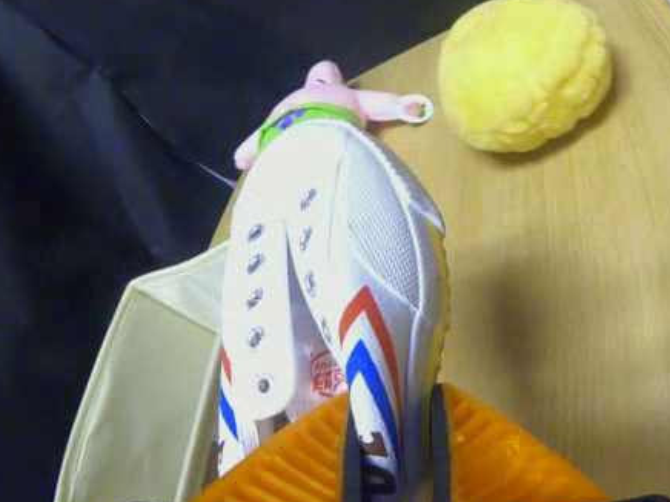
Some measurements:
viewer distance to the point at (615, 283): 300 mm.
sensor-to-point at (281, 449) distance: 113 mm.
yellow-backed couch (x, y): No yellow-backed couch in this image.
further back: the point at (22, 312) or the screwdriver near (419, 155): Screwdriver not visible.
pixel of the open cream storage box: (146, 395)
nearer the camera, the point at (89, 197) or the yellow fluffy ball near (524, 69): The yellow fluffy ball near (524, 69).
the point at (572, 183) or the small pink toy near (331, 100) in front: The point at (572, 183).
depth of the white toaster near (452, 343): No white toaster visible.
